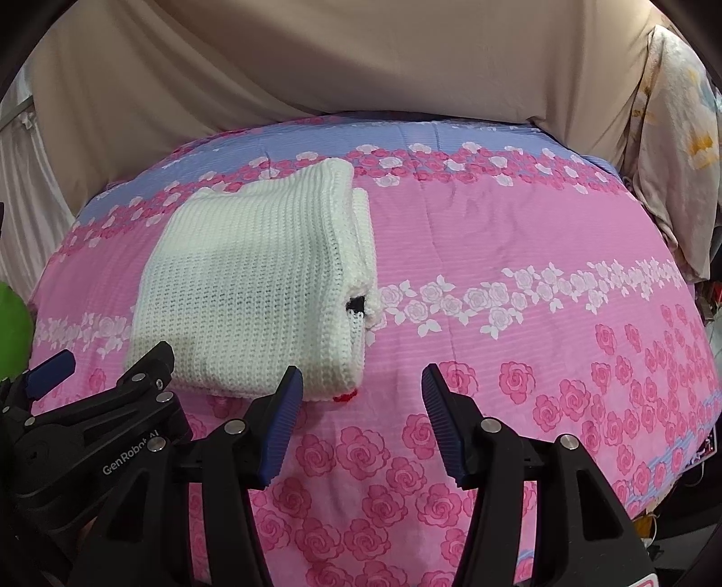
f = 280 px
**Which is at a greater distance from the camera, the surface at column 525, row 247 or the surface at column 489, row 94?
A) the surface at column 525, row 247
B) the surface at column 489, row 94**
B

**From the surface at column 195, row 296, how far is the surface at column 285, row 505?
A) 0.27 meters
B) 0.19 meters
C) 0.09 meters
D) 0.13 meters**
B

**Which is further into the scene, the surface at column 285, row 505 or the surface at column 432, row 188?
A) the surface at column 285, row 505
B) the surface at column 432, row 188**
B

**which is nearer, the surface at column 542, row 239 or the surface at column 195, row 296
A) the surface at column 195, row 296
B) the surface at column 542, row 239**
A

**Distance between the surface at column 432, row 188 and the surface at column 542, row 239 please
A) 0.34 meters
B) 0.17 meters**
B

